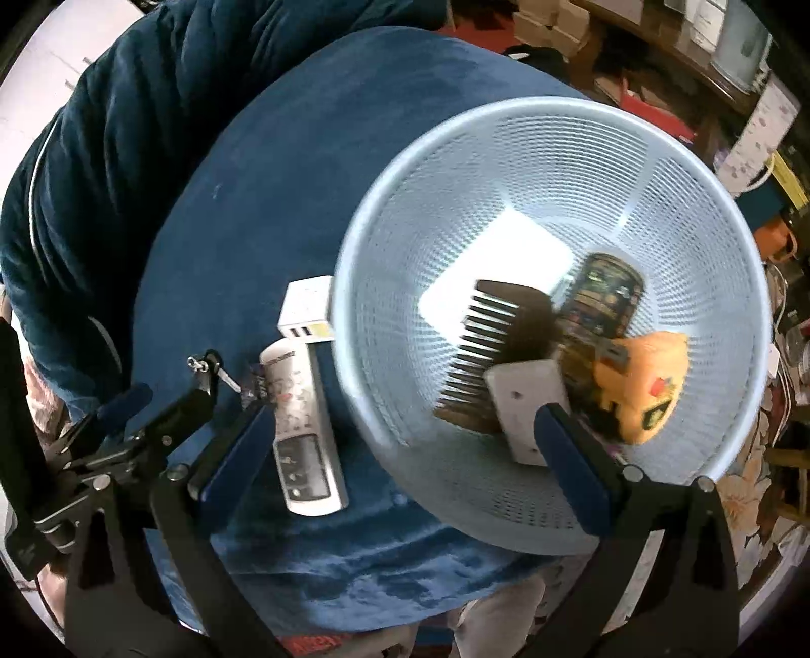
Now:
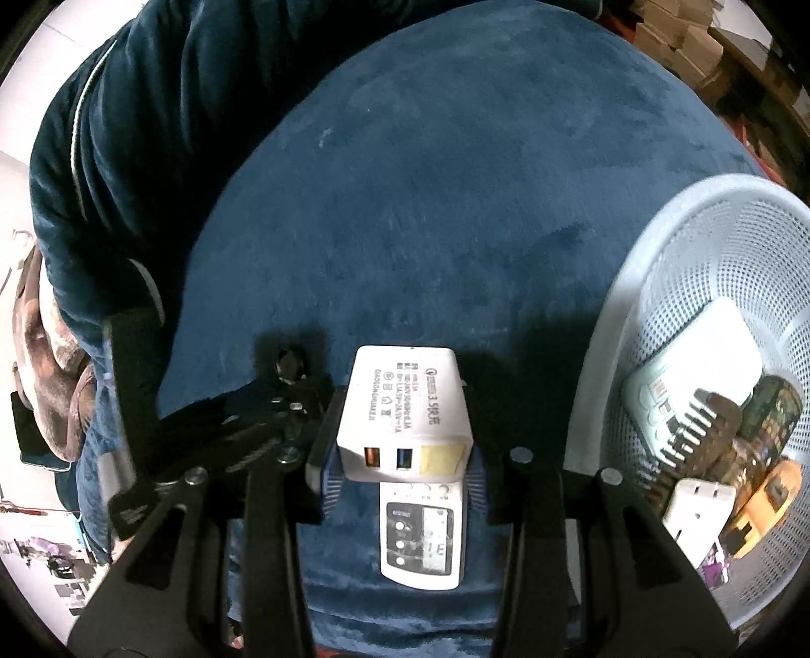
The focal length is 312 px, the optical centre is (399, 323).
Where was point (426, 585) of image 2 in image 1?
[320, 511]
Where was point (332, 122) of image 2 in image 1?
[220, 178]
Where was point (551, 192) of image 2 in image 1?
[357, 188]
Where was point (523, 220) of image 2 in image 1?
[338, 215]
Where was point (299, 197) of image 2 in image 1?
[201, 242]
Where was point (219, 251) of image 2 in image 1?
[153, 298]
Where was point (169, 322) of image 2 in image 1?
[124, 366]
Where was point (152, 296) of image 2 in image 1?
[107, 346]
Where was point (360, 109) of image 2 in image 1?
[237, 164]
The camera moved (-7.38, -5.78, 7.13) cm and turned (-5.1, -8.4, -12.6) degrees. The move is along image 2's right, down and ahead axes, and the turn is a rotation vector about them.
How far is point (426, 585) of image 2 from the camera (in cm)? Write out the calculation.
Same point in image 1: (320, 511)
Lens distortion: too large to triangulate
Depth ≈ 14.5 cm
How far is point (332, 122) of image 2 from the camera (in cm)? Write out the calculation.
Same point in image 1: (220, 178)
Lens distortion: too large to triangulate
Depth ≈ 29.6 cm
